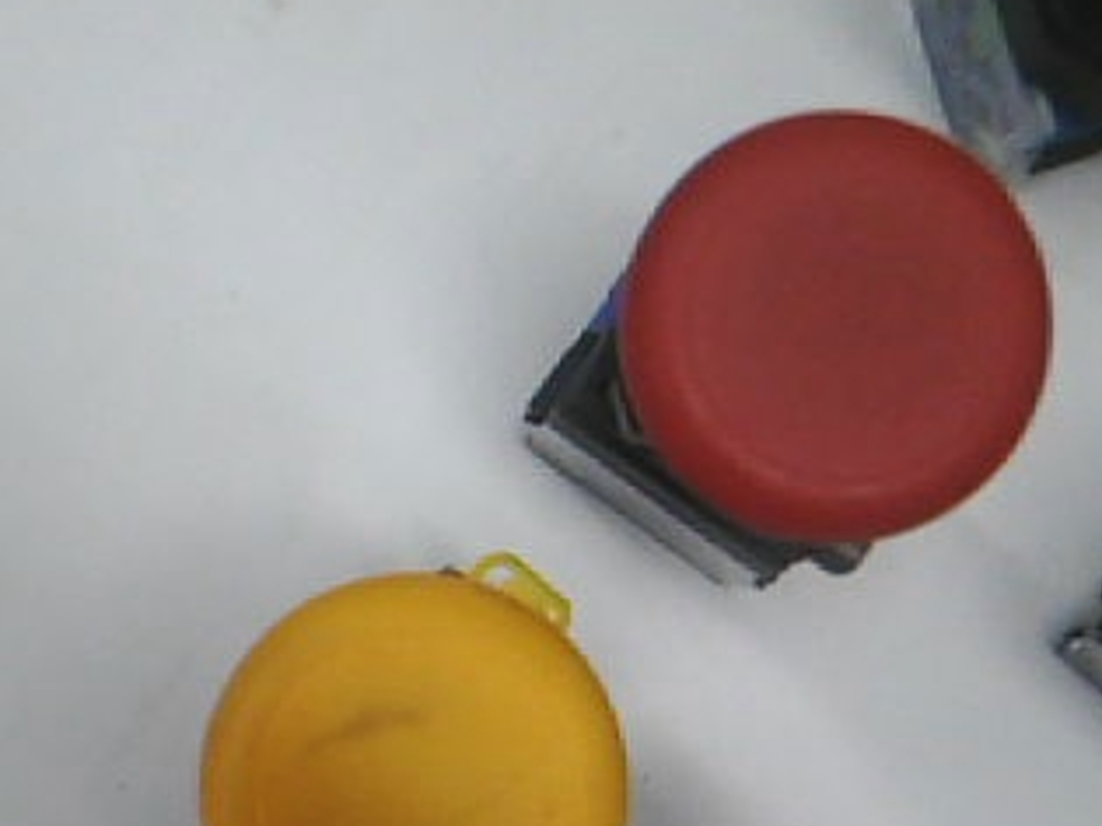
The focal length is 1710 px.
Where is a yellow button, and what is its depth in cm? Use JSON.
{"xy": [414, 771], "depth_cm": 15.0}
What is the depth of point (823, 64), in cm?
22.7
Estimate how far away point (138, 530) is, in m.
0.223
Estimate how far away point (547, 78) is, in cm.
22.6
